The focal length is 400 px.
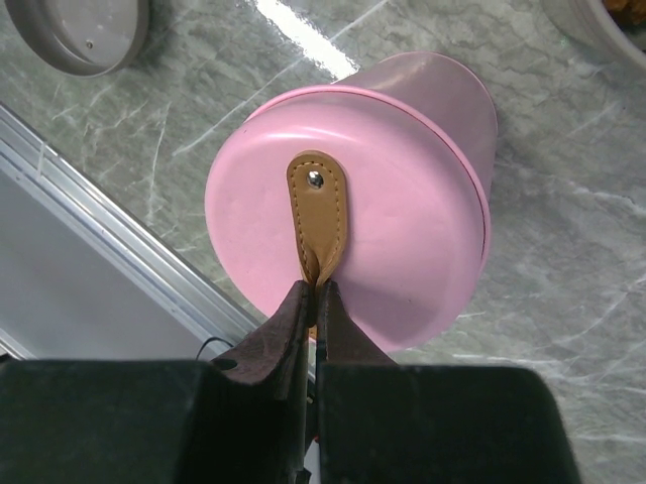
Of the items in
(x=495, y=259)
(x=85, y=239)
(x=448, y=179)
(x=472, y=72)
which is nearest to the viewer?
(x=448, y=179)

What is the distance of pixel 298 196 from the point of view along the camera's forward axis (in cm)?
12.9

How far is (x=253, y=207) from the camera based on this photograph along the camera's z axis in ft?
0.462

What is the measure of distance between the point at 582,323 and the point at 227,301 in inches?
13.07

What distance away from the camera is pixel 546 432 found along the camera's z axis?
1.20 inches

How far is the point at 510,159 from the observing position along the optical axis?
0.838 ft

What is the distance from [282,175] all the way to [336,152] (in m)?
0.022

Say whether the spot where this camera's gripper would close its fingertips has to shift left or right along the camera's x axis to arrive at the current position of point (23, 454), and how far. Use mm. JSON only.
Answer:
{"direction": "left", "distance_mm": 18}

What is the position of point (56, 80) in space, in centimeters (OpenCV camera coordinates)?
(-26.2, -15.3, 37.5)

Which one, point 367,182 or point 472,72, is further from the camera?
point 472,72

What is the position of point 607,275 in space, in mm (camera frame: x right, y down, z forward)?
(188, 24, 267)

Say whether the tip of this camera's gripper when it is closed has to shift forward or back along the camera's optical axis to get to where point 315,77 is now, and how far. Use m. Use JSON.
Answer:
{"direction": "forward", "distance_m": 0.129}

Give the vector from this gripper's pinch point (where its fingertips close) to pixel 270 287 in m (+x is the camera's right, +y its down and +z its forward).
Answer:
(-0.019, 0.001, 0.011)

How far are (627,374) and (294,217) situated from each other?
0.307 meters

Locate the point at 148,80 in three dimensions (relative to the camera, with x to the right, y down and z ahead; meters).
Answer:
(-0.154, -0.136, 0.334)

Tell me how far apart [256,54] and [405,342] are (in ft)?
0.768

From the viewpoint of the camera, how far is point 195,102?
1.072 feet

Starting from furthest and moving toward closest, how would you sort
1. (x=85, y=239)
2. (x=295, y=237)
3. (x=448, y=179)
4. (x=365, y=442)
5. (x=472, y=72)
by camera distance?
(x=85, y=239) > (x=472, y=72) > (x=295, y=237) > (x=448, y=179) > (x=365, y=442)

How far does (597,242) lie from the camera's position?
0.260 meters

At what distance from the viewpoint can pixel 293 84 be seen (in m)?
0.287

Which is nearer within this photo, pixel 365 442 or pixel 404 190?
pixel 365 442

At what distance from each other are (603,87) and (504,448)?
256 mm

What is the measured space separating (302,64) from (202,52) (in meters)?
0.085

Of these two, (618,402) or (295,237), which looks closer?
(295,237)

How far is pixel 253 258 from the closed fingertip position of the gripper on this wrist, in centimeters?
2.7

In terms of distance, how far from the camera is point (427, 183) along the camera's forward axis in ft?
0.382

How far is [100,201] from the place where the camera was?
43.6 centimetres
